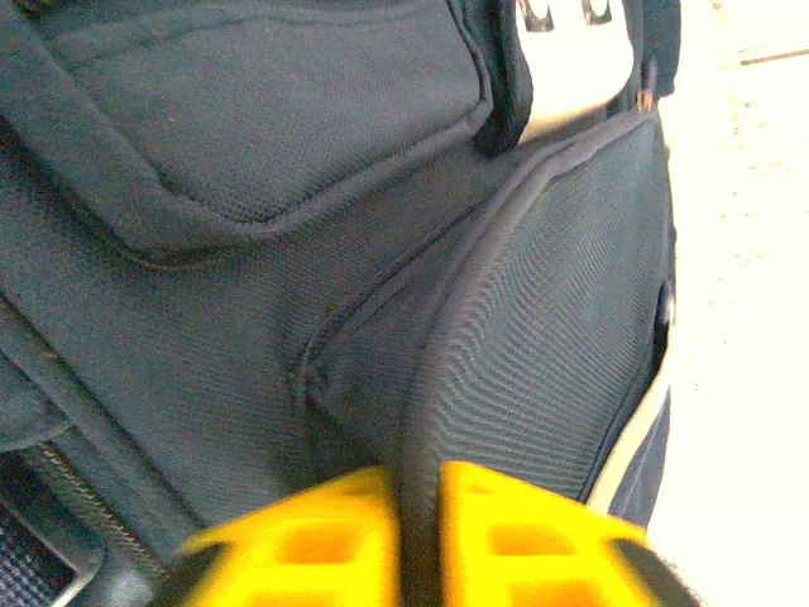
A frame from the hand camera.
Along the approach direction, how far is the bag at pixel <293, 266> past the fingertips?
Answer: 3.0 cm.
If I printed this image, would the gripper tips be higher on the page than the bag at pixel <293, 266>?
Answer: No.
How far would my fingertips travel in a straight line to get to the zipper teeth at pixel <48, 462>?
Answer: Close to 6.3 cm.
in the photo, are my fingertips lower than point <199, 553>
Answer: No.
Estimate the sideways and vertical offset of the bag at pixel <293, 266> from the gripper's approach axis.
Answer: You'd move 2.6 cm to the left and 3.3 cm up.
